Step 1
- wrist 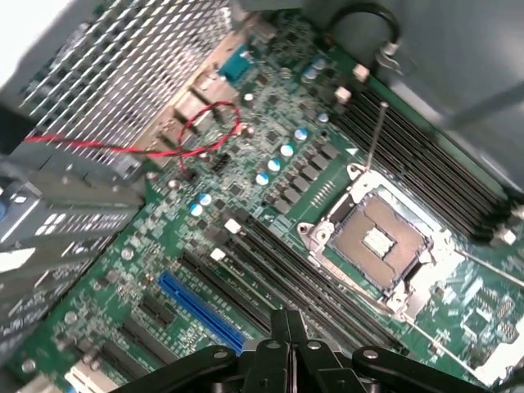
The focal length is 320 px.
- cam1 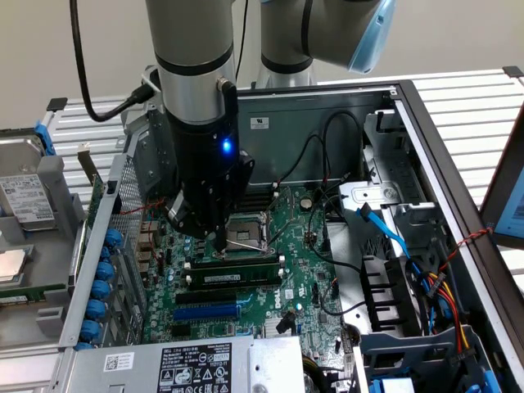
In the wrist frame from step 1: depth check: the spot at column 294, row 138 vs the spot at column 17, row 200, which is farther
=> The spot at column 294, row 138
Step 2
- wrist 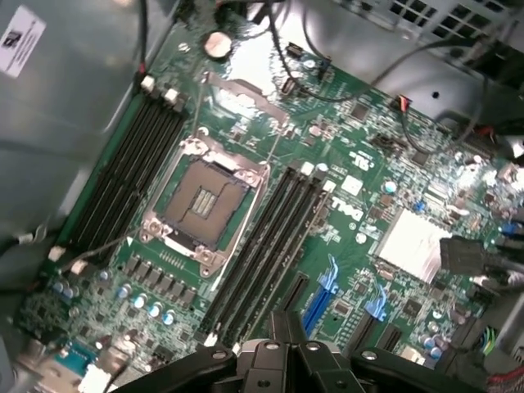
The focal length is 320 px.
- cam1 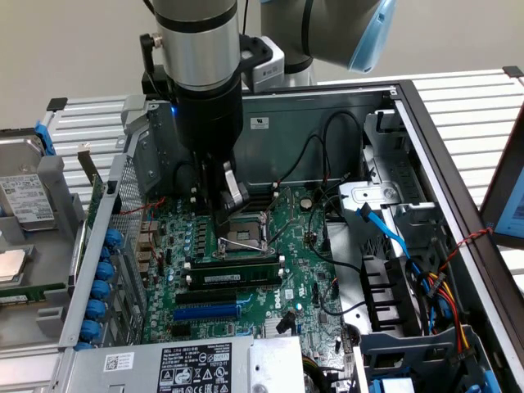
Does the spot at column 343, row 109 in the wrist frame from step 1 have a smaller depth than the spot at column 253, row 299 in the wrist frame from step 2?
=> Yes
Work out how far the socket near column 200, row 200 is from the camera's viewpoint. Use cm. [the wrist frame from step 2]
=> Approximately 25.6 cm
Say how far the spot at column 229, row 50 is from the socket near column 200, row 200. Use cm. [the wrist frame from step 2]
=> Approximately 12.0 cm
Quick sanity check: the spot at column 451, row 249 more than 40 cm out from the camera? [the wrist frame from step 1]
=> No
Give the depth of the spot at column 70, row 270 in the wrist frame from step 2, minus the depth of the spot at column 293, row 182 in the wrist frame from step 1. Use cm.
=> 3.4 cm
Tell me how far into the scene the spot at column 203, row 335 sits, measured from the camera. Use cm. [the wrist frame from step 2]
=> Approximately 24.4 cm
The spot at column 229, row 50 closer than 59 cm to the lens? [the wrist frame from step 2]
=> Yes
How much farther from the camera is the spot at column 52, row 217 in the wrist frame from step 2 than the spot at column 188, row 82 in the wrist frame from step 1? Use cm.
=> 5.2 cm
